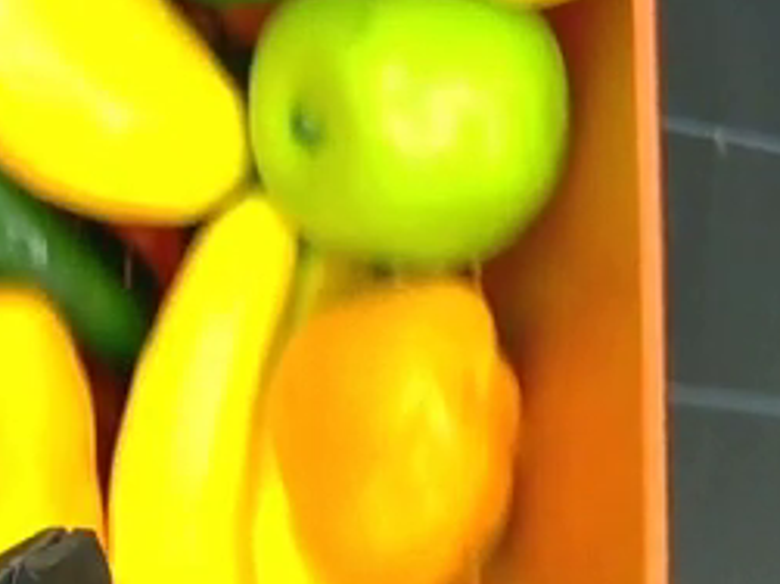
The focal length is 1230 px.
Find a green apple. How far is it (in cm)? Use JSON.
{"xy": [408, 100], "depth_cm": 27.9}
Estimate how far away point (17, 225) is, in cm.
30.5
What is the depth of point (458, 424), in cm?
30.5
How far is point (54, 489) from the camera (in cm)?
29.4
